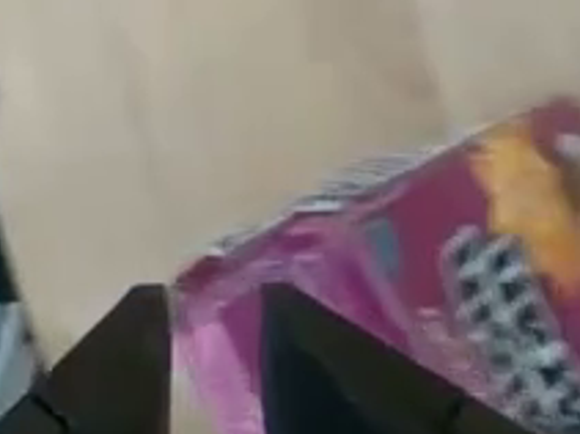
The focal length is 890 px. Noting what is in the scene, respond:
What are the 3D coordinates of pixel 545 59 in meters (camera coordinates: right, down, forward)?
(0.059, -0.038, 0.223)

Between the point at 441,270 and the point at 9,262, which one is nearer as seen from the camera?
the point at 441,270

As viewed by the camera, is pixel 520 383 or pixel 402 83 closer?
pixel 520 383

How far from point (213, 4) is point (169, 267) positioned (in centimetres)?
9.0

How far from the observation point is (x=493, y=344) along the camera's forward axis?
0.157 metres

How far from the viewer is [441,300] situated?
0.151 m

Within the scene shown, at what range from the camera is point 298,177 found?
0.265 metres

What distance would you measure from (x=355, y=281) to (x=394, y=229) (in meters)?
0.013

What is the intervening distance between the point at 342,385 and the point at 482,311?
82 millimetres

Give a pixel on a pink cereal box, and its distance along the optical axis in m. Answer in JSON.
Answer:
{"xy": [504, 328], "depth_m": 0.160}

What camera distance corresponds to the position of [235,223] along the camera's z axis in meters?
0.280

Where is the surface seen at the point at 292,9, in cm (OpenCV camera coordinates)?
(0.0, -5.8, 25.2)

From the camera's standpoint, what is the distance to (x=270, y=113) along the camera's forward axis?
10.39 inches

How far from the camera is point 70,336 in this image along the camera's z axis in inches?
13.05

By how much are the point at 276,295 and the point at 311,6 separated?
0.159 metres

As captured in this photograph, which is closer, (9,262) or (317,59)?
(317,59)

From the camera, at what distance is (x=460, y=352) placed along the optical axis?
0.493ft

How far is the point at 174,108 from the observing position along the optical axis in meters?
0.281
